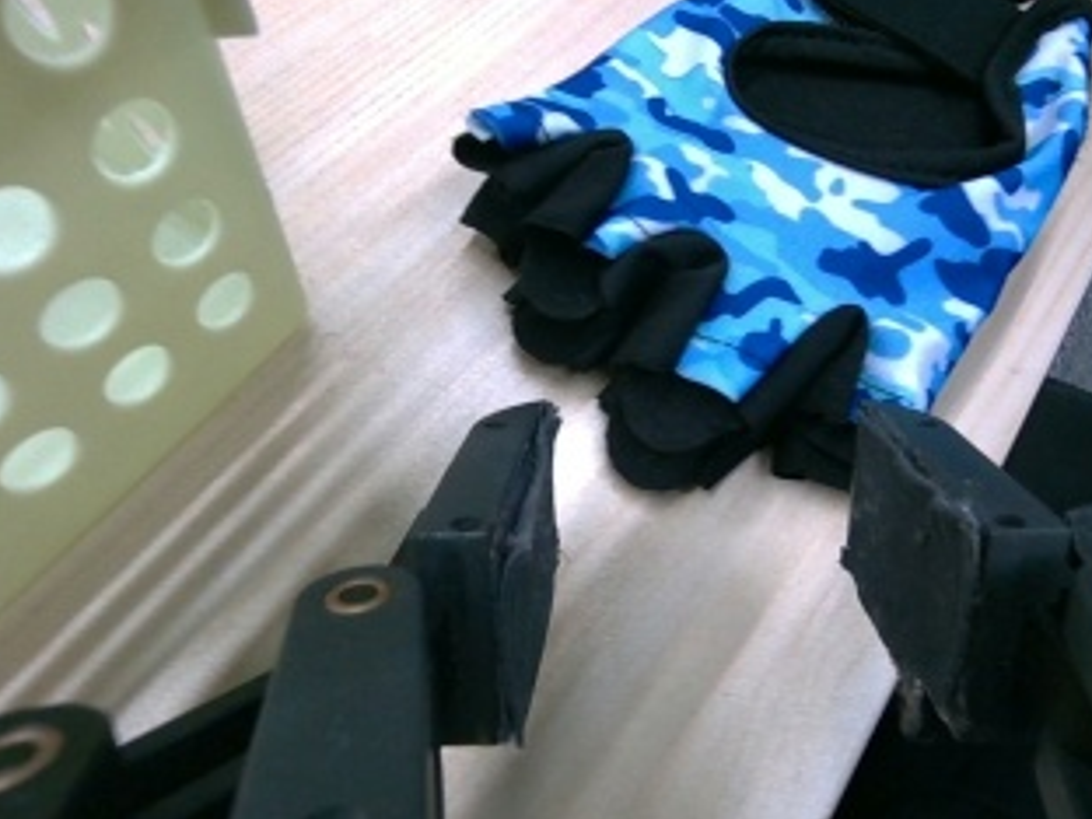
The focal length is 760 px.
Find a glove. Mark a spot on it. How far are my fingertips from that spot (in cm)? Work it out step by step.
Where the fingertips would meet: at (712, 456), depth ≈ 11.4 cm
Glove: at (764, 201), depth ≈ 12.7 cm
Ahead = object depth - fingertip depth = 12.7 - 11.4 = 1.3 cm
Right of the fingertips ≈ 1.0 cm
Down from the fingertips ≈ -4.2 cm
Distance = sqrt(ahead^2 + right^2 + down^2) = sqrt(1.3^2 + 1.0^2 + (-4.2)^2) = 4.5 cm
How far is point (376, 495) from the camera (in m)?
0.12
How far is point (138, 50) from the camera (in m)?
0.07
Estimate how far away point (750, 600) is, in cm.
12.2
